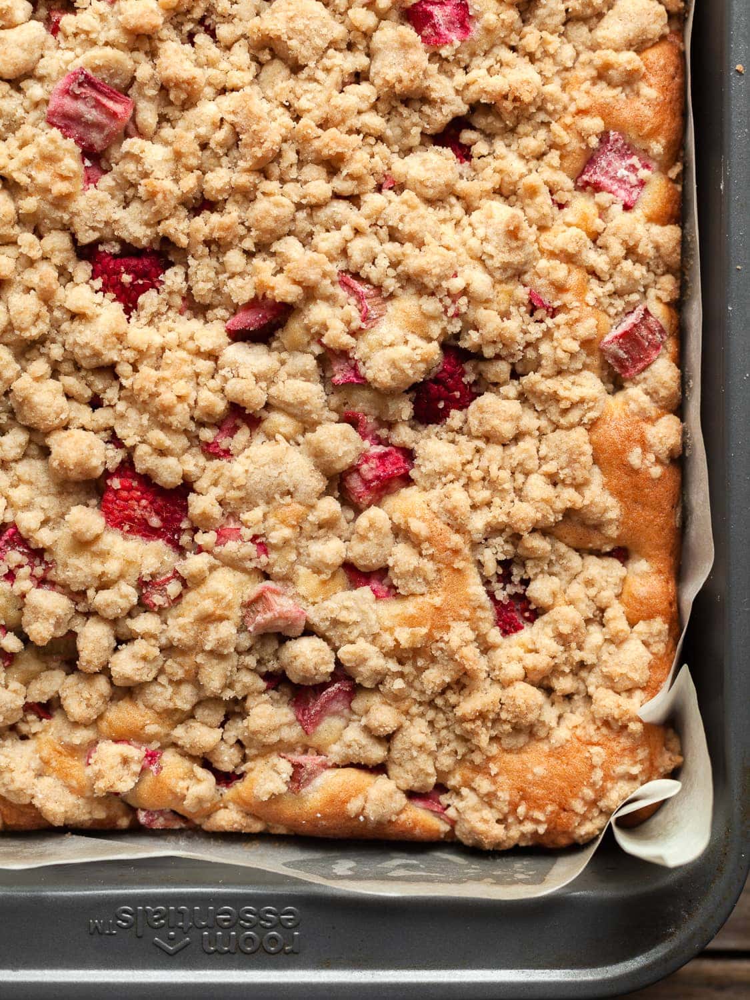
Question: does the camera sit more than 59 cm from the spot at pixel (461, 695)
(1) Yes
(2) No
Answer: (2)

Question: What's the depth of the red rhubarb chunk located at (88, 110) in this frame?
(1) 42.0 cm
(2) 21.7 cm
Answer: (1)

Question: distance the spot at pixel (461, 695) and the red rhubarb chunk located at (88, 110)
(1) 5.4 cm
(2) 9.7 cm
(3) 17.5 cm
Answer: (3)

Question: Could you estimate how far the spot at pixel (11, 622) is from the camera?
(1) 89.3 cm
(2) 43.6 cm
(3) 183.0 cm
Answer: (2)

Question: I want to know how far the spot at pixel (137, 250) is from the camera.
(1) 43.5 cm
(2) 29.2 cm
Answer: (1)

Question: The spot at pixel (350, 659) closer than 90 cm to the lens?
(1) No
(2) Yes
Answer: (2)

